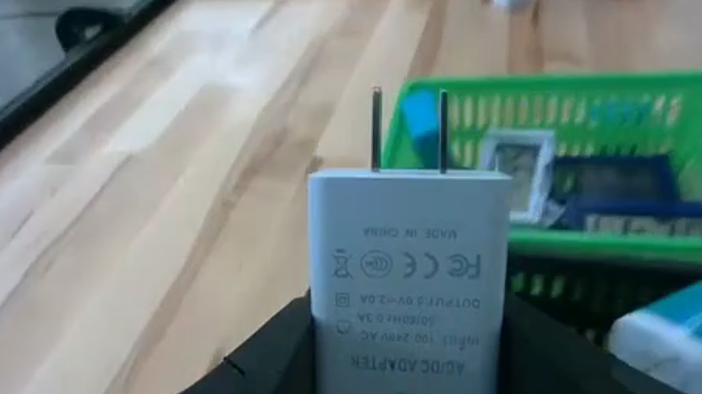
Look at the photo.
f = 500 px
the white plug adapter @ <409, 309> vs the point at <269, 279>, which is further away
the point at <269, 279>
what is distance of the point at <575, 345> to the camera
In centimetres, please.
about 7.7cm
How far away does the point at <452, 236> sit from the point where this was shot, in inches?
about 3.4in
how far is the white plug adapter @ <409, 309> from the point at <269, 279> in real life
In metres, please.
about 0.179m
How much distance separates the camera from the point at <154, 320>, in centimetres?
about 25.2cm
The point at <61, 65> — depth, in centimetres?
about 48.7cm
